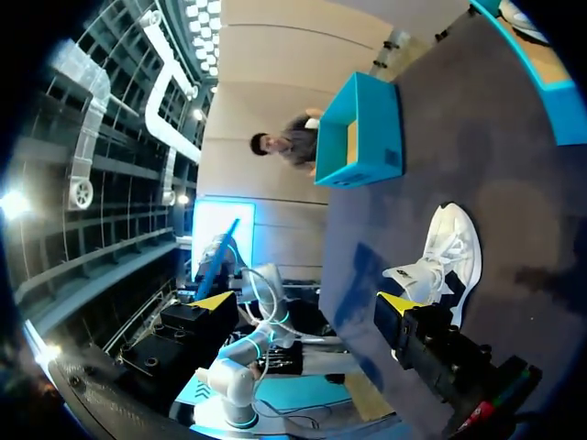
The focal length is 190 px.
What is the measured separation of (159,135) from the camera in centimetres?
332.5

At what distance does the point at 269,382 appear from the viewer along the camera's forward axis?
6.478 ft

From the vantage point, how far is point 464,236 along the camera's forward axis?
0.228m

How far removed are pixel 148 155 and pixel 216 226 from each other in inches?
174.86

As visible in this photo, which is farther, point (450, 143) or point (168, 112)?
point (168, 112)

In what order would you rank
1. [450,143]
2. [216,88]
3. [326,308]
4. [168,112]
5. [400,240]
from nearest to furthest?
[450,143] → [400,240] → [326,308] → [216,88] → [168,112]

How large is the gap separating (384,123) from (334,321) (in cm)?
82.9

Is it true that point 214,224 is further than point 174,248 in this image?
No

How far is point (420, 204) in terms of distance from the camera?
1.277ft

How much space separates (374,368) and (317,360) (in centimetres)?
86.9

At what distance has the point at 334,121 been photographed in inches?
29.58

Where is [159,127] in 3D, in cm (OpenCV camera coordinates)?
(-359.5, -237.4, 322.0)

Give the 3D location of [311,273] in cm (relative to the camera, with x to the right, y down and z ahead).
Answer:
(5.4, 57.1, 223.3)

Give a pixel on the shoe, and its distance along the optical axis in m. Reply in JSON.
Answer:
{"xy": [448, 252], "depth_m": 0.233}

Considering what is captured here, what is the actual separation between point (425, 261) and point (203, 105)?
22.033ft

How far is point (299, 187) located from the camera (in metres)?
2.093

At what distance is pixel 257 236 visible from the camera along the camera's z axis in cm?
202.0

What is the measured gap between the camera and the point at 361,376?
165.2cm
